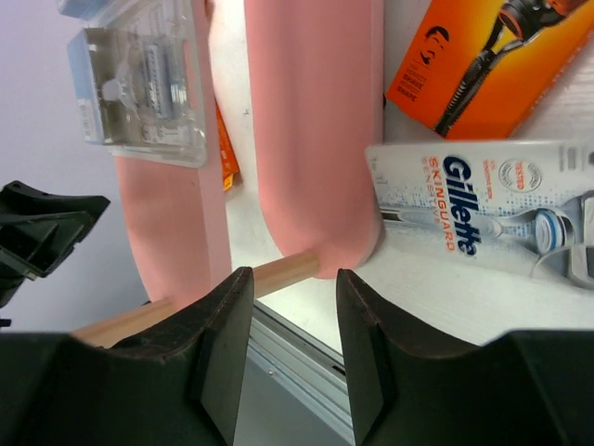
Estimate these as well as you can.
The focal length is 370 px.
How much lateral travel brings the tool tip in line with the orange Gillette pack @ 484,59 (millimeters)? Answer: From here, 127 mm right.
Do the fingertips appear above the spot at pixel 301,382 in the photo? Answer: Yes.
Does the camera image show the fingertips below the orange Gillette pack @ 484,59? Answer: Yes.
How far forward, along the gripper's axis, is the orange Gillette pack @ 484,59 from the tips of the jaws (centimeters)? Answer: About 15.3 cm, forward only.
